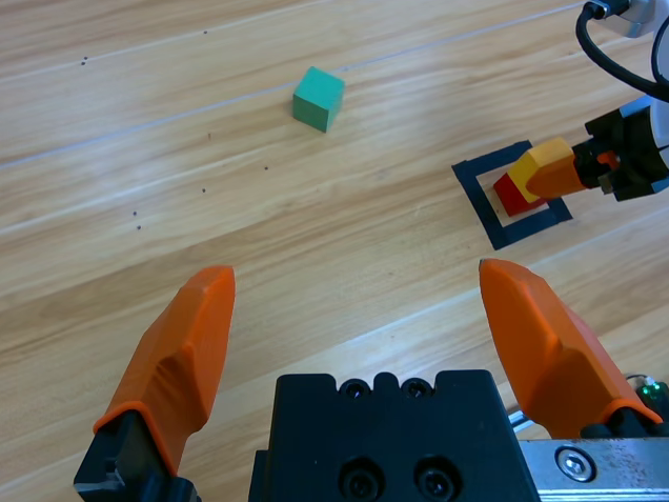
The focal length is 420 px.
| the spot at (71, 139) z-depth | 16.5in |
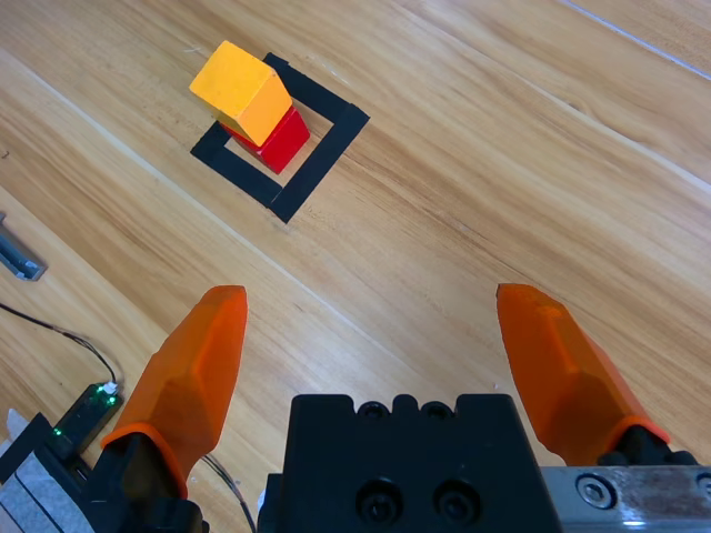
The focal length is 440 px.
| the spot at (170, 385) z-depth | 3.8in |
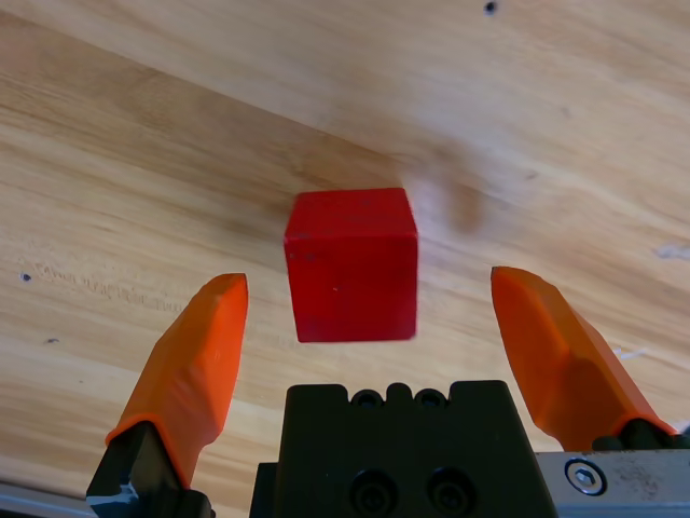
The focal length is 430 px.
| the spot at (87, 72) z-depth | 5.5in |
